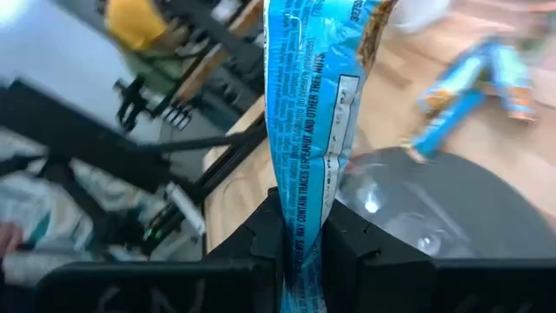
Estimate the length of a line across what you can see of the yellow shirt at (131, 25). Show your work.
Physical span ≈ 33.4 cm
Opposite edges: (107, 25), (167, 25)
Span in the image = 167 - 107 = 60 px
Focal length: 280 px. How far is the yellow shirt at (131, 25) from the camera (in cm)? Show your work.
Distance from the camera = focal length * physical span / span in the image = 280 * 33.4 / 60 = 155.9 cm
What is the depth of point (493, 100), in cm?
35.4
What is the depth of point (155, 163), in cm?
68.0
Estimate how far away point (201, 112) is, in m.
1.834
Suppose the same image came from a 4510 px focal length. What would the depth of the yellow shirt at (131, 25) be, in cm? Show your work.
Distance from the camera = focal length * physical span / span in the image = 4510 * 33.4 / 60 = 2510.6 cm
